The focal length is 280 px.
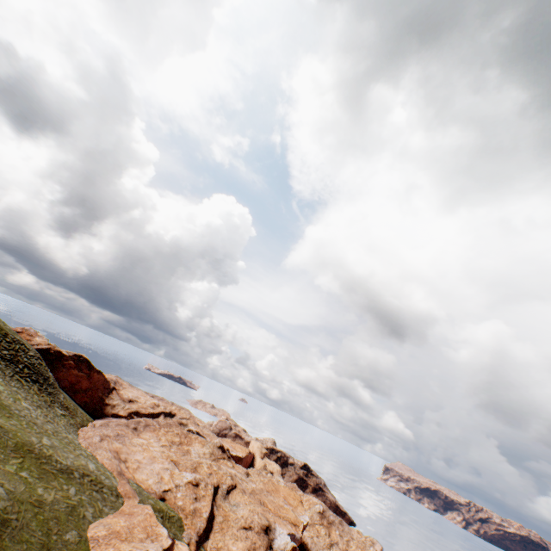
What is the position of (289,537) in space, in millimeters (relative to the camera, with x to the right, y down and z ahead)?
(1753, 32353, 34000)

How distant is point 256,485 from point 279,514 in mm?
7119

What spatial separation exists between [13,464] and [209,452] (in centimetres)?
4378

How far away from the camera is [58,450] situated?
25703 mm

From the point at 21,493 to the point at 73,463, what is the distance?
9383 millimetres

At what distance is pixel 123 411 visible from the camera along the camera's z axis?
207ft

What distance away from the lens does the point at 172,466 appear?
1608 inches

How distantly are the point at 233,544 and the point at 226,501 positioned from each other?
7.94 meters

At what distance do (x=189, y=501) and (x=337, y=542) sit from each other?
40.2 meters

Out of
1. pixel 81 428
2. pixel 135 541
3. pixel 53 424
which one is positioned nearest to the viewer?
pixel 135 541

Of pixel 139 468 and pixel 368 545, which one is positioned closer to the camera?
pixel 139 468

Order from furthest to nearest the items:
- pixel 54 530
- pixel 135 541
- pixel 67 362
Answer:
1. pixel 67 362
2. pixel 135 541
3. pixel 54 530

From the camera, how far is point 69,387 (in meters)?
52.5

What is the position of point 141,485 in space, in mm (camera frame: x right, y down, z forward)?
(-16036, 25111, 33000)

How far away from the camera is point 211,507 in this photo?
3519 centimetres

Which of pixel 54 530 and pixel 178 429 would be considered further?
pixel 178 429

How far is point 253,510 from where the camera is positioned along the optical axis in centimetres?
3634

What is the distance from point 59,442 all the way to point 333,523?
59.0m

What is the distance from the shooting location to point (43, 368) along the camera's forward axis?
4162cm

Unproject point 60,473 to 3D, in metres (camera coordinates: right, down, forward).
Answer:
(-17.90, 16.53, 22.95)

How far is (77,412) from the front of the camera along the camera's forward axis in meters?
42.8

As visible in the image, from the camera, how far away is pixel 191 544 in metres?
28.6

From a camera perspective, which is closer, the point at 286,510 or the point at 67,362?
the point at 286,510
